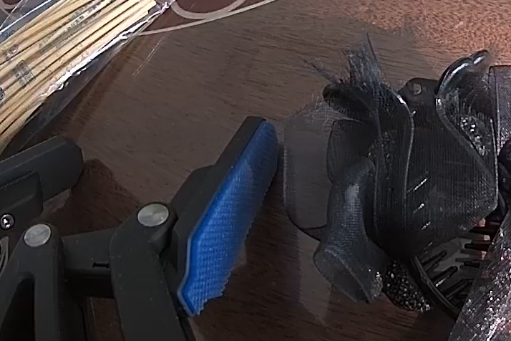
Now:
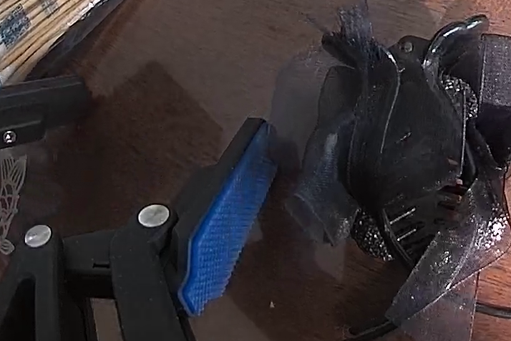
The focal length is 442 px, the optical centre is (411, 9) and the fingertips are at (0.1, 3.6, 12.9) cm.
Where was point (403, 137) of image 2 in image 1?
[423, 181]
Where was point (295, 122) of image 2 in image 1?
[308, 179]
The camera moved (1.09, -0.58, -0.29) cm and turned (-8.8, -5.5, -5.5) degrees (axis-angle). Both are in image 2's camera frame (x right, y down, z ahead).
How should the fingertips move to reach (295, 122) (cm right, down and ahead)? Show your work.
Match in image 1: (308, 179)
Lens distortion: too large to triangulate
Estimated depth ≈ 11.5 cm
Right of the camera ≈ -3.2 cm
Down from the camera ≈ 3.1 cm
Offset = (right, down, depth) − fingertips = (-3.2, 3.1, 11.5) − (0.1, 3.6, 12.9) = (-3.3, -0.5, -1.4) cm
Between the fingers? maybe
